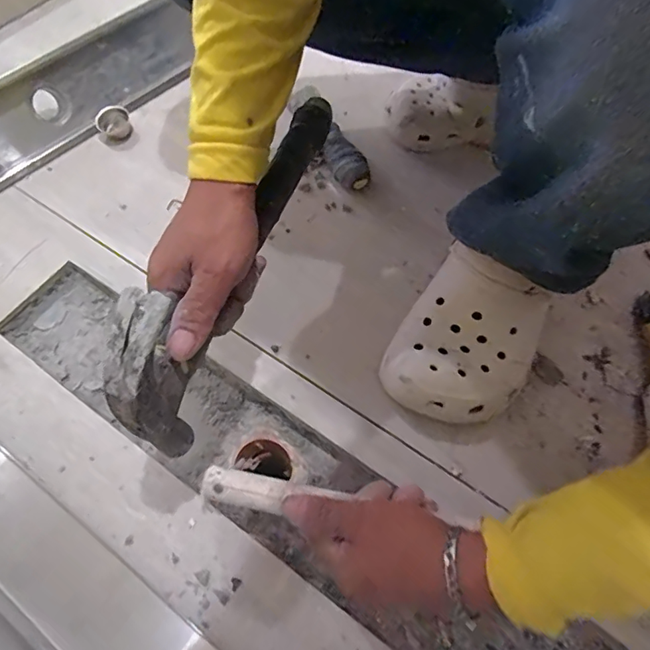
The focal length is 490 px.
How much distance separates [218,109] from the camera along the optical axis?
11.64 inches

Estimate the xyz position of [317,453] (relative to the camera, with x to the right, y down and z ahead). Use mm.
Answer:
(-9, 120, 471)

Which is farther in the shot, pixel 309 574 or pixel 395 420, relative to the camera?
pixel 395 420

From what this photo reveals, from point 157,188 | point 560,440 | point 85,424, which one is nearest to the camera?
point 85,424

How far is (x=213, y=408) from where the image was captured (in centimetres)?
47.5

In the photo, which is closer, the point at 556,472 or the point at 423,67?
the point at 556,472

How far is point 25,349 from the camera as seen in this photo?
18.85 inches

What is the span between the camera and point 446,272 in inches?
19.88

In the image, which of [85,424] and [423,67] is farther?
[423,67]

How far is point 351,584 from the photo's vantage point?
417mm

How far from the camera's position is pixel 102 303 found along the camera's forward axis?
517 mm

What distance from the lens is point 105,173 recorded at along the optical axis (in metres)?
0.57

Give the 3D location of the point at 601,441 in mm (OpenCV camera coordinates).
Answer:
(245, 103, 477)

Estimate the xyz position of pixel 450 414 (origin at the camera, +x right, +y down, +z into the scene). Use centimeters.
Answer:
(10.6, 7.6, 44.3)

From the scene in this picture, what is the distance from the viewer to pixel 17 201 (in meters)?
0.54

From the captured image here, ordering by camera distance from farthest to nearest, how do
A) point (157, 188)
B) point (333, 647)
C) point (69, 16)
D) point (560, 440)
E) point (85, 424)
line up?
point (69, 16), point (157, 188), point (560, 440), point (85, 424), point (333, 647)

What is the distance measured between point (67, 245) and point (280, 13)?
0.35 meters

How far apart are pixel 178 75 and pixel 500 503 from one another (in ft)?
2.12

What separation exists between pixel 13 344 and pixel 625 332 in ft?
2.04

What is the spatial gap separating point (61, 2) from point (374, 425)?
0.82 meters

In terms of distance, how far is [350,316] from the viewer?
1.674 feet

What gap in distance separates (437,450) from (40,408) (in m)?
0.36

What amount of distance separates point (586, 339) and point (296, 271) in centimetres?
30.3
